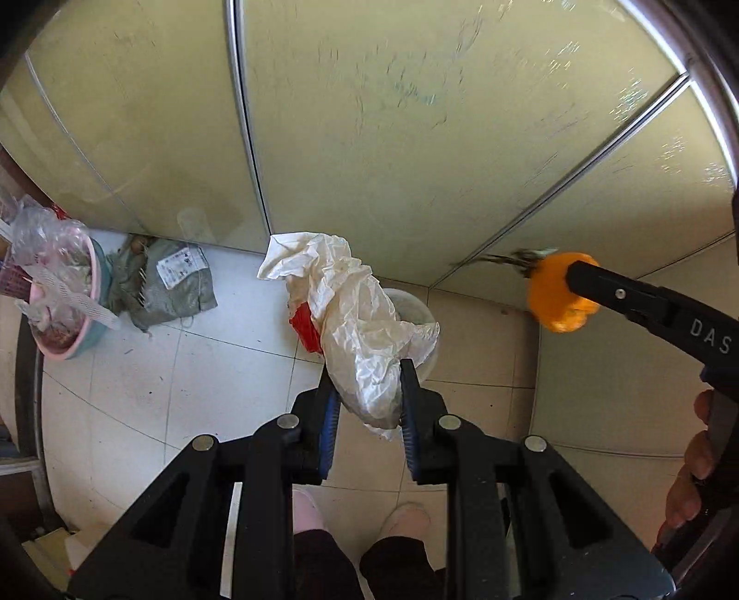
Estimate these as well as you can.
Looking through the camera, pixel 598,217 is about 29 centimetres away.
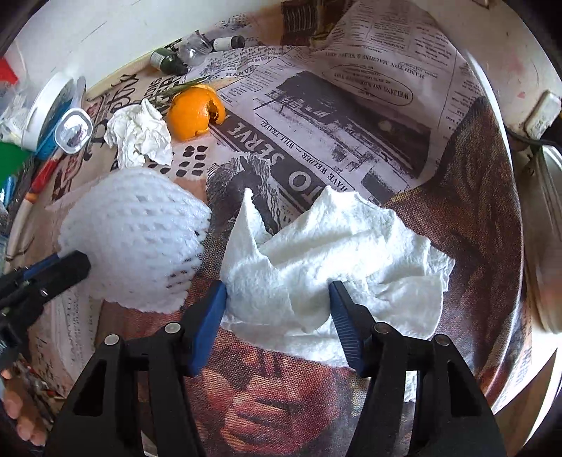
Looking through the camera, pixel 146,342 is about 6 centimetres away.
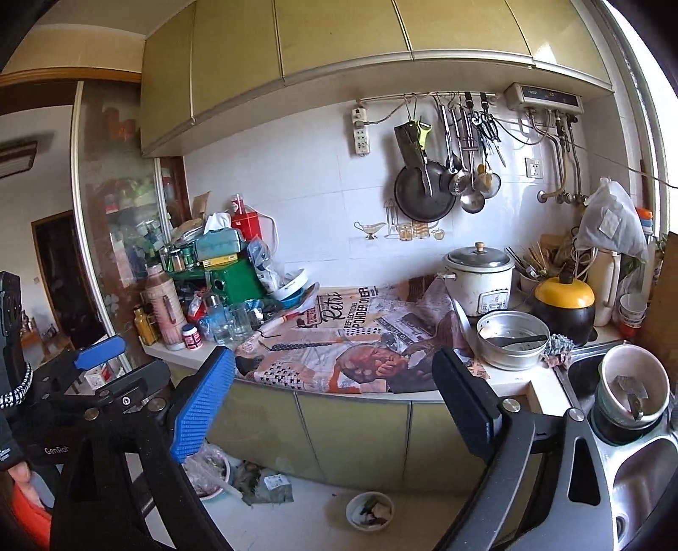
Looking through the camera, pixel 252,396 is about 77 centimetres away.
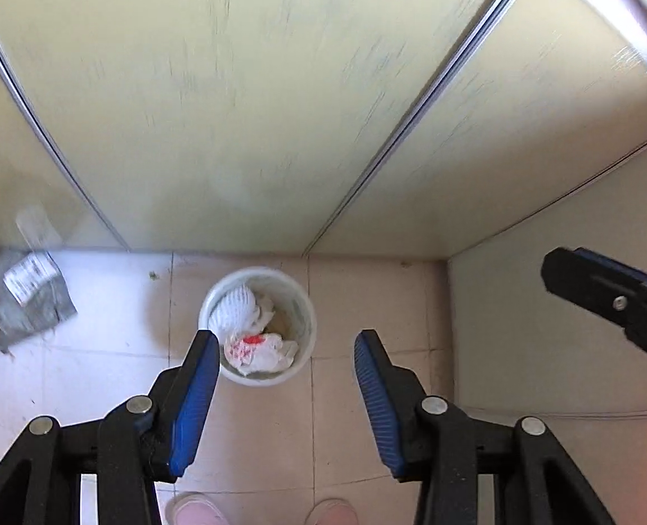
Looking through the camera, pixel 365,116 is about 30 centimetres away.
